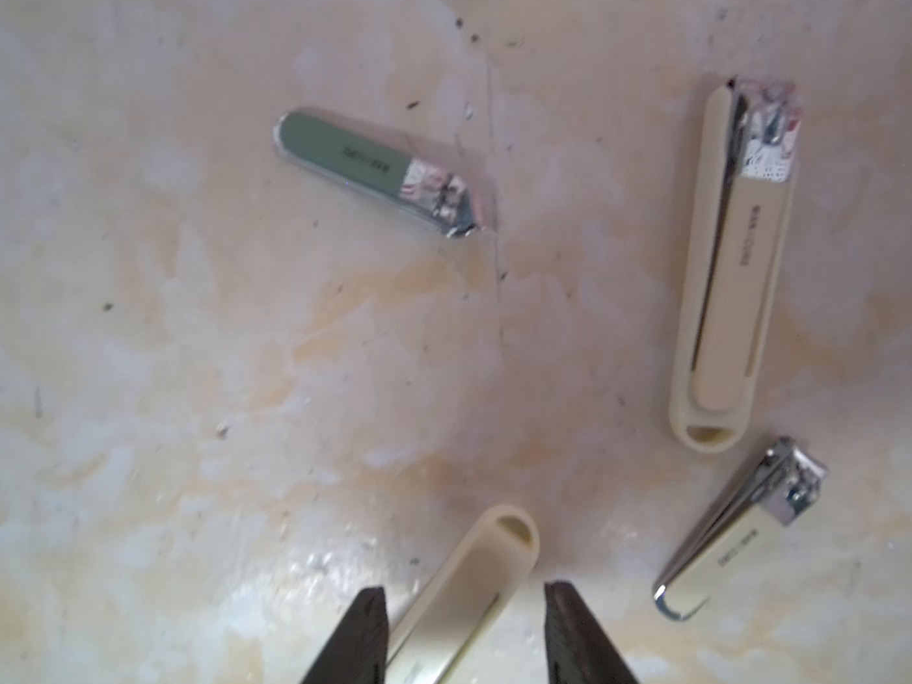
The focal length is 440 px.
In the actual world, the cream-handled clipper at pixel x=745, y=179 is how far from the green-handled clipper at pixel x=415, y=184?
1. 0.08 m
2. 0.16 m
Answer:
1
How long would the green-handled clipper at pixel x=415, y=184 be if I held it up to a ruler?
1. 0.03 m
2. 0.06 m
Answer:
2
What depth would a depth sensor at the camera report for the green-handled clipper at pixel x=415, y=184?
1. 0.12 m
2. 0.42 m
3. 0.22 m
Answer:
1
